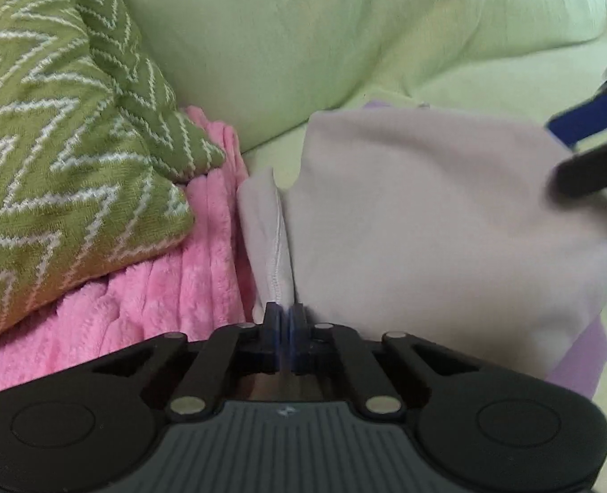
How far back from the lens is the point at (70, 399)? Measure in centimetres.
roughly 5.5 cm
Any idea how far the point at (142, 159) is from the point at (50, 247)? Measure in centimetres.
roughly 7.8 cm
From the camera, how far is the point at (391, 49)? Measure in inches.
roughly 17.8 in
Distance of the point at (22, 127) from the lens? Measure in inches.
roughly 5.2 in
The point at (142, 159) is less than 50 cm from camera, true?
yes
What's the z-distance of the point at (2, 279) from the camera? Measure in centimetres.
roughly 14.8 cm
